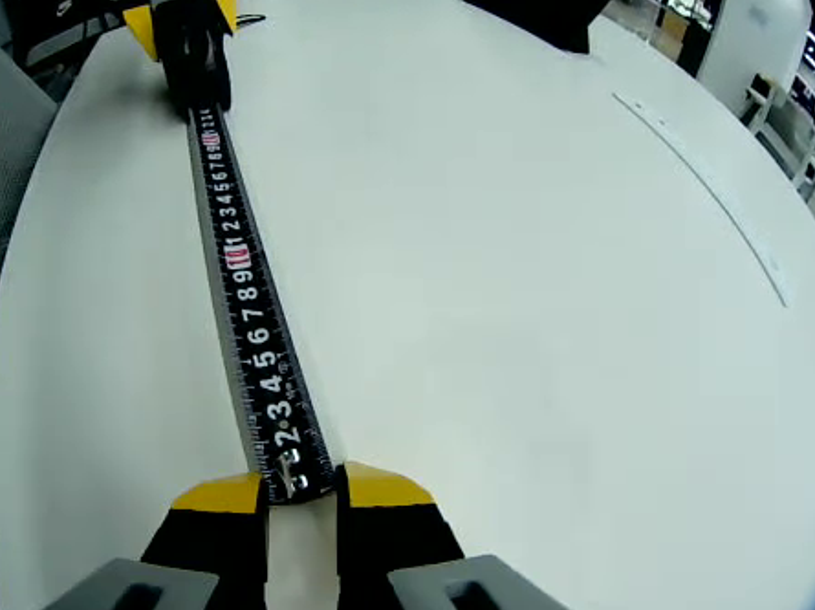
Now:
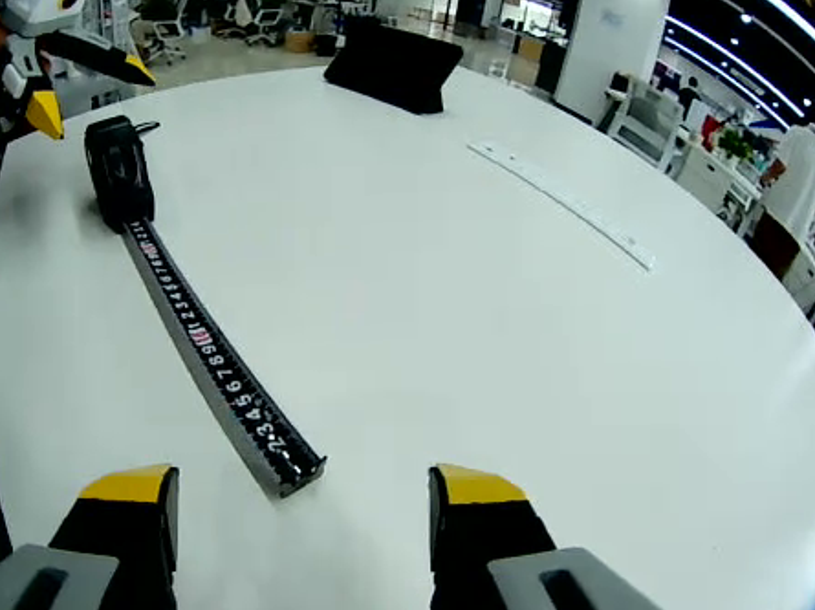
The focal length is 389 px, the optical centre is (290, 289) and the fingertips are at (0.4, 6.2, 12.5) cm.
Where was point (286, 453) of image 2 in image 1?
[296, 452]
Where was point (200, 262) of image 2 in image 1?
[270, 164]
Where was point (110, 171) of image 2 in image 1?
[178, 49]
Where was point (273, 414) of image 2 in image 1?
[297, 392]
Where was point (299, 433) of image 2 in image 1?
[320, 432]
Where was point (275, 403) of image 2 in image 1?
[303, 377]
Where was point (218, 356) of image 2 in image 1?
[252, 288]
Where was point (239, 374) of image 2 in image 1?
[270, 320]
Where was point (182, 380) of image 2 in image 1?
[202, 302]
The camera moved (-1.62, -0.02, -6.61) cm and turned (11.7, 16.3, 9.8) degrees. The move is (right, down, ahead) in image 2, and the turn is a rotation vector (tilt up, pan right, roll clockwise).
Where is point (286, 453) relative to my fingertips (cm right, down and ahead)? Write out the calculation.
In image 1: (296, 452)
Lens distortion: small
Without the rotation = (296, 452) rotated by (-11.7, -16.3, -9.8) degrees = (217, 568)
Shift in y = 568 - 453 = 115 px
Pixels from centre = 568 - 289 = 279 px
Depth = (focal length * move down - pixels from centre * move ahead) / shift = (389 * (-0.02) - 279 * (-6.61)) / 115 = (-7.78 - (-1844.19)) / 115 = 1836.41 / 115 = 16.0 cm
Right of the camera: about -0.2 cm
Down from the camera: about 7.2 cm
From the fingertips = (right, down, depth) - fingertips = (-0.2, 7.2, 16.0) - (0.4, 6.2, 12.5) = (-0.6, 1.0, 3.5) cm
Between the fingers? no
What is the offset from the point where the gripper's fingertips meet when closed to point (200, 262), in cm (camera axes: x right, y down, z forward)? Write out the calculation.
In image 1: (270, 164)
Lens distortion: small
Without the rotation = (270, 164) rotated by (-11.7, -16.3, -9.8) degrees = (143, 257)
Shift in x = 143 - 200 = -57 px
Pixels from centre = 143 - 290 = -147 px
Depth = (focal length * move right - pixels from centre * move ahead) / shift = (389 * (-1.62) - (-147) * (-6.61)) / (-57) = (-630.18 - 971.67) / (-57) = -1601.85 / (-57) = 28.1 cm
Right of the camera = (x - centre x) * depth / focal length = (200 - 290) * 28.1 / 389 = -6.5 cm
Down from the camera = (y - centre y) * depth / focal length = (262 - 289) * 28.1 / 389 = -2.0 cm
From the fingertips = (right, down, depth) - fingertips = (-6.5, -2.0, 28.1) - (0.4, 6.2, 12.5) = (-6.9, -8.2, 15.6) cm
Between the fingers? no
